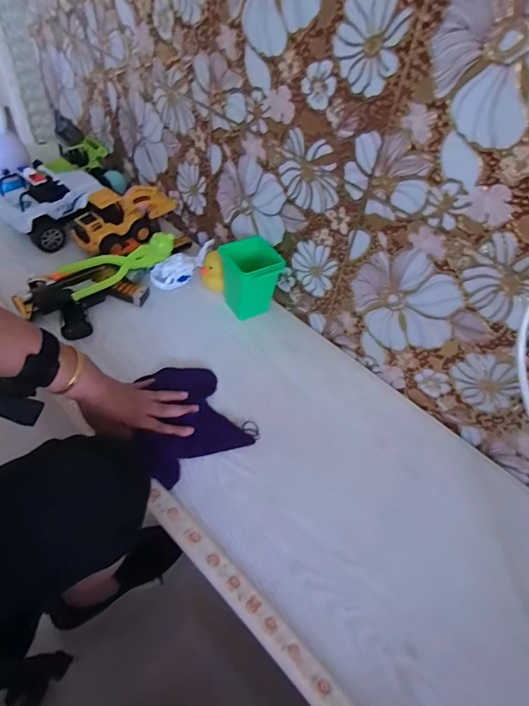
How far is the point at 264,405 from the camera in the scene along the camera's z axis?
625 mm

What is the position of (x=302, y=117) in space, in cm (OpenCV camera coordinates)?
(4.9, -30.3, 53.8)

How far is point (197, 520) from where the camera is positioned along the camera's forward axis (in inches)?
20.08

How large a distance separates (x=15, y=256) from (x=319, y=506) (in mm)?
683

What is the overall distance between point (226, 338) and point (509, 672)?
548 millimetres

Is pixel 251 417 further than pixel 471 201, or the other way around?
pixel 251 417

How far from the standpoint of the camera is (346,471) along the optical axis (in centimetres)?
57.2

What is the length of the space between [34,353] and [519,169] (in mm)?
512

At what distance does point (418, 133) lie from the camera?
17.68 inches

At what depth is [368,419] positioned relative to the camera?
0.623 meters

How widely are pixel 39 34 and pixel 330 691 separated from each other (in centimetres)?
123.5

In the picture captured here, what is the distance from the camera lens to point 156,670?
850mm

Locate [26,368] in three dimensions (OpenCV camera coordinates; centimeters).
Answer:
(-24.2, 1.5, 42.4)

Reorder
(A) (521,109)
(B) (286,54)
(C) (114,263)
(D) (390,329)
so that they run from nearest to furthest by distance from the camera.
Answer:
(A) (521,109), (B) (286,54), (D) (390,329), (C) (114,263)

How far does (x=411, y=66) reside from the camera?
1.382 feet

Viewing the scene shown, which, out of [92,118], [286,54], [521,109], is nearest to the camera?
[521,109]

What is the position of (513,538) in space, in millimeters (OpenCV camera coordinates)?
(309, 230, 518)

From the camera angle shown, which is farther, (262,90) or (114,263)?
(114,263)

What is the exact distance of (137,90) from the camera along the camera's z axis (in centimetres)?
74.5

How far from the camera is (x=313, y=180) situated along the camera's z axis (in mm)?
575

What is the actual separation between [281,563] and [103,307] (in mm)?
486

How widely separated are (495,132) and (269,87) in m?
0.293

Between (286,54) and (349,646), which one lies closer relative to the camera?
(349,646)
